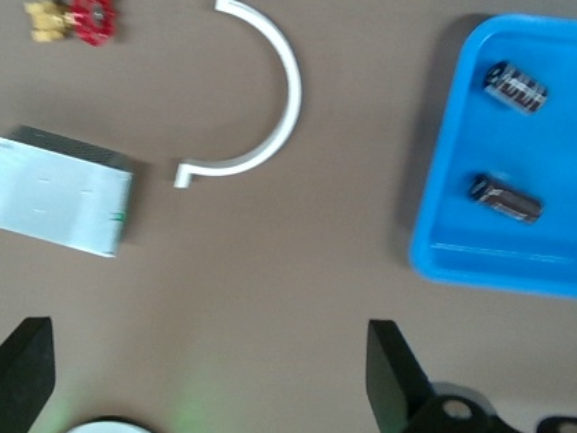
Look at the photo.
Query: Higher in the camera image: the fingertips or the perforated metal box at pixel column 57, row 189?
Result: The perforated metal box at pixel column 57, row 189.
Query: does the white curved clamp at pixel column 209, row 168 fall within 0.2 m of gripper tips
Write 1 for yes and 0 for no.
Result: 0
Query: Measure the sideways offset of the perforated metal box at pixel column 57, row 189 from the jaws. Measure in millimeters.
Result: 167 mm to the left.
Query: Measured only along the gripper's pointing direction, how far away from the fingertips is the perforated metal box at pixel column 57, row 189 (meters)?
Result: 0.341 m.
